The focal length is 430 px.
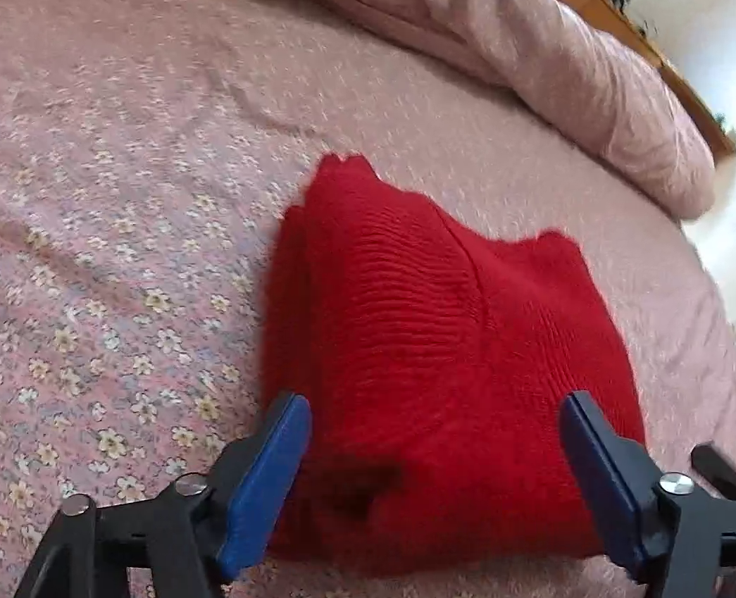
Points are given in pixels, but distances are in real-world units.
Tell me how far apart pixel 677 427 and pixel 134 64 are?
63.1 centimetres

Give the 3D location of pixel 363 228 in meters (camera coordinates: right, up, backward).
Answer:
(-0.002, 0.030, -0.185)

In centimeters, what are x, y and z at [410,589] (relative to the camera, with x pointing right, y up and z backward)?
(1.6, -14.5, -18.0)

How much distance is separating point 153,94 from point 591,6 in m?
2.50

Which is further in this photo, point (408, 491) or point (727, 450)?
point (727, 450)

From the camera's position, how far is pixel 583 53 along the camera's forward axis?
0.50 m

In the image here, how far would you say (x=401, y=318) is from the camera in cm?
16.6

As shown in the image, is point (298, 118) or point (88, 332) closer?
point (88, 332)

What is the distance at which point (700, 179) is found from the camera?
775 millimetres

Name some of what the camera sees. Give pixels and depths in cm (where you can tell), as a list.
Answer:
- red knitted garment [435,347]: 16.5 cm
- pink flowered bed sheet [48,234]

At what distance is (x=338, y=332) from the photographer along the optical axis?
16.3 centimetres

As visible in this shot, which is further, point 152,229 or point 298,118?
point 298,118

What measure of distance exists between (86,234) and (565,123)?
66.4 centimetres

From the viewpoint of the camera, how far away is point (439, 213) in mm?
222

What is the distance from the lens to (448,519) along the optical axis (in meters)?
0.15

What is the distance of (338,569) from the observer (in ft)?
0.56

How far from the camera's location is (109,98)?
8.96 inches

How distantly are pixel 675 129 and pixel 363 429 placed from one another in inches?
38.89
